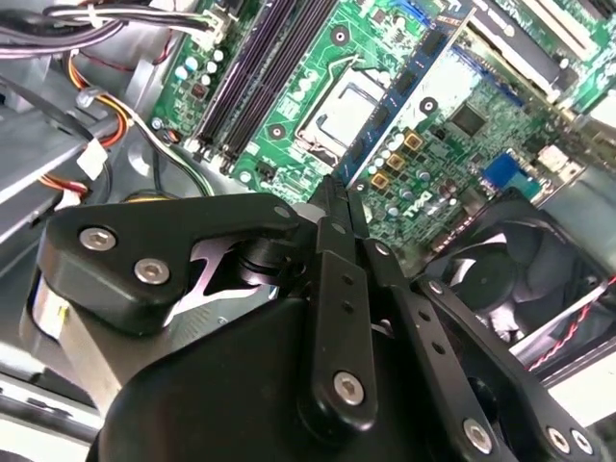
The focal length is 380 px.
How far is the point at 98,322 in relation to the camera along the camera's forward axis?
0.071m

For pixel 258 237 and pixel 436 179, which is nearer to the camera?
pixel 258 237

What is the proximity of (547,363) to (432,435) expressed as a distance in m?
0.145

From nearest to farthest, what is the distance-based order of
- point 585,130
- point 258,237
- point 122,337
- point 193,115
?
point 122,337 < point 258,237 < point 585,130 < point 193,115

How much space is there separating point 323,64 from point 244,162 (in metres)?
0.089

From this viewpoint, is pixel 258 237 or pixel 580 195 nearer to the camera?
pixel 258 237

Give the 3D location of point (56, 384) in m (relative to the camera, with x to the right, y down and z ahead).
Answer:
(-0.132, 0.082, 0.199)

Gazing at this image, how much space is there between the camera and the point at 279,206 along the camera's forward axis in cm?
11.7

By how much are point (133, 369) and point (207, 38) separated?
20.3 cm

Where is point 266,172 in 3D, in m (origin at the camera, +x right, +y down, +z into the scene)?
(-0.030, -0.042, 0.285)

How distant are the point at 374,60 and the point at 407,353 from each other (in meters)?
0.212

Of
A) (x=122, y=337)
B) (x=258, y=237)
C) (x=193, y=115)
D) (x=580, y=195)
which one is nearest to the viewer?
(x=122, y=337)

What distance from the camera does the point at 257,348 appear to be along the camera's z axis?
71mm

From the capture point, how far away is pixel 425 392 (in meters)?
0.072

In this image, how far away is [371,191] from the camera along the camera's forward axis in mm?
293

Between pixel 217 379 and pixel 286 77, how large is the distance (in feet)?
0.729

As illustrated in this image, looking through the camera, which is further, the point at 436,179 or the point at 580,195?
the point at 436,179

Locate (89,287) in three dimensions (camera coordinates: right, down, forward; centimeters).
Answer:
(-3.9, 1.1, 6.8)

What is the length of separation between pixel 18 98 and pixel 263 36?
182mm

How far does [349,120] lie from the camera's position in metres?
0.260

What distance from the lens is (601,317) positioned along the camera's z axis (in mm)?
167

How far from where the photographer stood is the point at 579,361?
166 mm

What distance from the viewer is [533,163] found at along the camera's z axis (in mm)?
261
